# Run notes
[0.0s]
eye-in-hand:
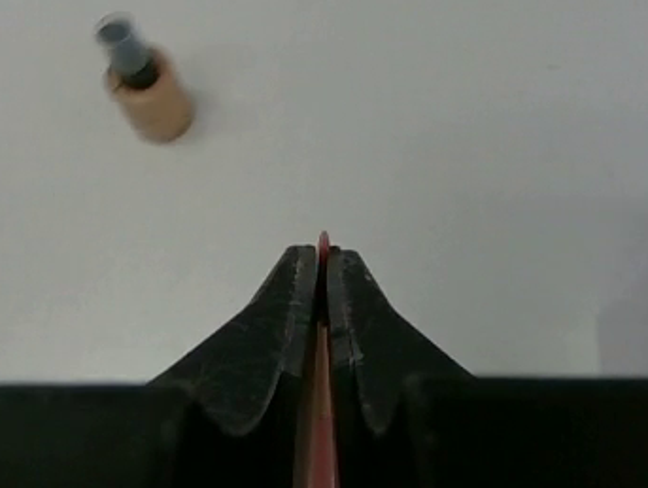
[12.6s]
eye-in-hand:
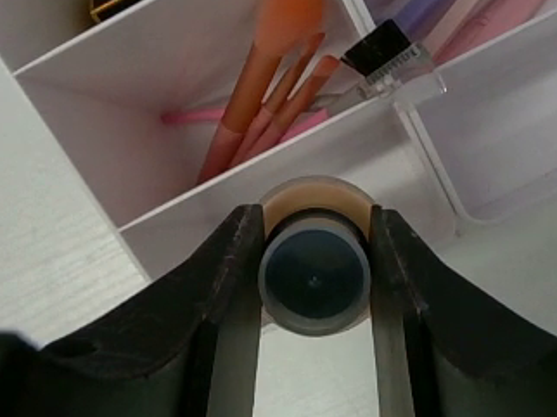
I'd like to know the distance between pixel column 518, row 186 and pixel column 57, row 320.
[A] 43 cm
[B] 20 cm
[B] 20 cm
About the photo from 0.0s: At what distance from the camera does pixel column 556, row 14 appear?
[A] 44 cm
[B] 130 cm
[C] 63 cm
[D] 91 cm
[A] 44 cm
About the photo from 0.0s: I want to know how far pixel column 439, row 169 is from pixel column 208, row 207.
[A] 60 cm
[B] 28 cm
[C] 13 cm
[C] 13 cm
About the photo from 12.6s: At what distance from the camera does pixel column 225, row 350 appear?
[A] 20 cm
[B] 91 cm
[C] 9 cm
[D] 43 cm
[C] 9 cm
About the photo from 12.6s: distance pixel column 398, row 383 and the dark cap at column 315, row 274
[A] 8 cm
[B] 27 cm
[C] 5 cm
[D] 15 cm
[C] 5 cm
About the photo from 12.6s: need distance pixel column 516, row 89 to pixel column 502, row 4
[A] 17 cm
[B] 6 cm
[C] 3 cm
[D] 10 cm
[C] 3 cm
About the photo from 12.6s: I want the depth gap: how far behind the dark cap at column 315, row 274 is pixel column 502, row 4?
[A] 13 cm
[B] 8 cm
[A] 13 cm
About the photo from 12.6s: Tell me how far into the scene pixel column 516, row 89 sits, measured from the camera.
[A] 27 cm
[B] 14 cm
[A] 27 cm
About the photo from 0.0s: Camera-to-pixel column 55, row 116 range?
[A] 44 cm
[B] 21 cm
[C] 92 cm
[A] 44 cm
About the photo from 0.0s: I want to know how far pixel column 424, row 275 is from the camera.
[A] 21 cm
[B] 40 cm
[B] 40 cm
